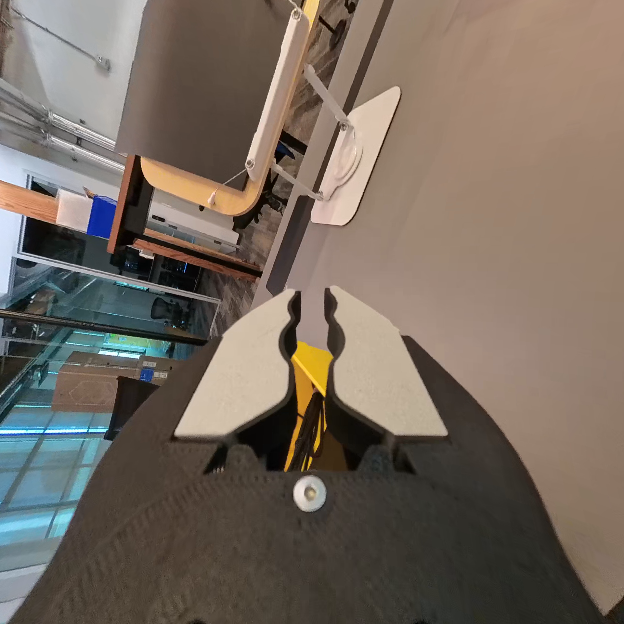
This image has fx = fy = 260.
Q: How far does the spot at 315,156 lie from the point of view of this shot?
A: 639 millimeters
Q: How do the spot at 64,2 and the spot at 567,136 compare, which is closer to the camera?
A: the spot at 567,136
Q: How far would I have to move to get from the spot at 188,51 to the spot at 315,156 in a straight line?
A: 306 millimeters
